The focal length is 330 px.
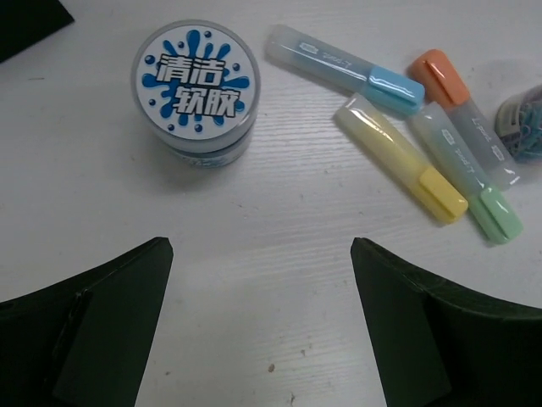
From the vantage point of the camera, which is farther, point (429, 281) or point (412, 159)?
point (412, 159)

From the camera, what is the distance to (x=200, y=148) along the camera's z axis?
0.170 meters

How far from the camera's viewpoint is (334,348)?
0.236 metres

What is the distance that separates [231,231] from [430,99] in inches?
7.05

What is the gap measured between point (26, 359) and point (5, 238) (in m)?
0.197

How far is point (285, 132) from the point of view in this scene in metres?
0.238

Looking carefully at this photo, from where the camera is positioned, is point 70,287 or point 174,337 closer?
point 70,287

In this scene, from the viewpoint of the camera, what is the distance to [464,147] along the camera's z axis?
0.785 feet

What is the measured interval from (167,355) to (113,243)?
0.084 meters

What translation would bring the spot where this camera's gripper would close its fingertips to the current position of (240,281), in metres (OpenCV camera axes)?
(-0.017, 0.034, 0.081)

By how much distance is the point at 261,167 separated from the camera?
235 mm

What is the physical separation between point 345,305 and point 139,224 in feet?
0.508

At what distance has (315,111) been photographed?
241 mm

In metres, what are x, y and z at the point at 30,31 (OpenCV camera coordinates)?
(-0.156, -0.113, 0.211)

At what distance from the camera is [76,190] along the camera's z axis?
0.221m

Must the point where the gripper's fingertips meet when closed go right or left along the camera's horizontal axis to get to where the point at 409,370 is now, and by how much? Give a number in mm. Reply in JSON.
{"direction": "right", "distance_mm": 43}

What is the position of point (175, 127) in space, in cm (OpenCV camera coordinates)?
(-4.8, -3.9, 16.1)

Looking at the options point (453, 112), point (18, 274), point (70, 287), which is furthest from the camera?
point (453, 112)

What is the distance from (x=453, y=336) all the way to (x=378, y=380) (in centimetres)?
20.2

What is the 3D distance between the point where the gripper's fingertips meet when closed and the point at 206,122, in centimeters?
6.6

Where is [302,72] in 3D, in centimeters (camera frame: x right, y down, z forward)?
(2.1, -9.9, 24.1)

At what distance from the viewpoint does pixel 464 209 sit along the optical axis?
0.769ft

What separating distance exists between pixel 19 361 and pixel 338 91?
235mm

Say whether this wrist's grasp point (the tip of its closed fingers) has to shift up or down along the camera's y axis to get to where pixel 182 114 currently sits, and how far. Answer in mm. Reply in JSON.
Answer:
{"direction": "up", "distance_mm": 62}

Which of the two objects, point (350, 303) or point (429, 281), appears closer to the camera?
point (429, 281)

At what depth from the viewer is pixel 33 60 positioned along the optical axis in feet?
0.724

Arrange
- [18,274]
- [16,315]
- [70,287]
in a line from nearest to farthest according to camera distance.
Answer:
1. [16,315]
2. [70,287]
3. [18,274]
